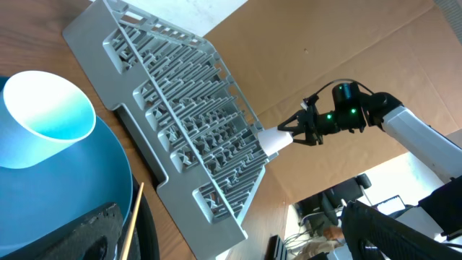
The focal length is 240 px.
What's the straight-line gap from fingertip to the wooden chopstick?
~25.6 centimetres.

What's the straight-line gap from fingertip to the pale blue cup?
~26.2 centimetres.

